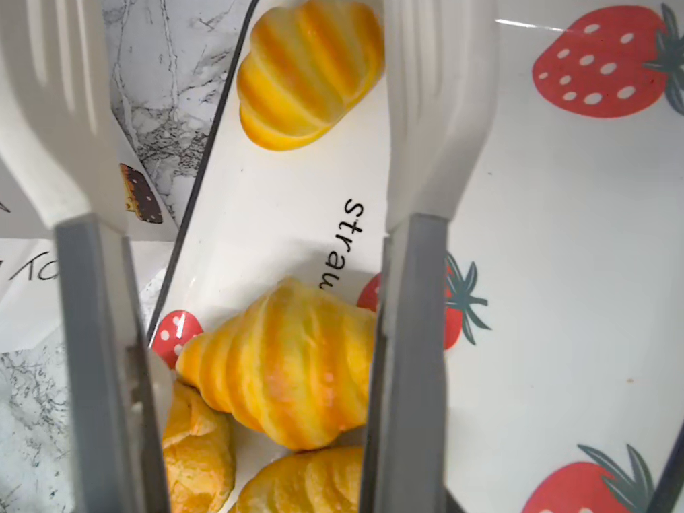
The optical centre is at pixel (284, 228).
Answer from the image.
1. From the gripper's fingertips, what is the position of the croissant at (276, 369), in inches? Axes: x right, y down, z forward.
(-0.2, 0.7, 4.9)
